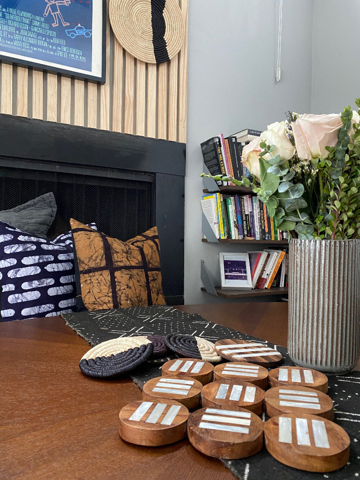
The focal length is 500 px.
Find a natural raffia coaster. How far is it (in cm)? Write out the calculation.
Location: (116, 356)
Edge pixels: (80, 369), (152, 345)
Apparent size = √((152 - 80)² + (369 - 345)²) = 76 px
True size ≈ 10.9 cm
Distance from the camera = focal length · true size / apparent size = 500 · 10.9 / 76 = 71.7 cm
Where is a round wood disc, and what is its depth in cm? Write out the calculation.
Location: (307, 442)
Edge pixels: (264, 431), (349, 452)
Apparent size = √((349 - 264)² + (452 - 431)²) = 88 px
True size ≈ 10.1 cm
Distance from the camera = focal length · true size / apparent size = 500 · 10.1 / 88 = 57.4 cm
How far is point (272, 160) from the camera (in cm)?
71.1
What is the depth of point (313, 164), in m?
0.717
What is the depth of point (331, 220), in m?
0.715
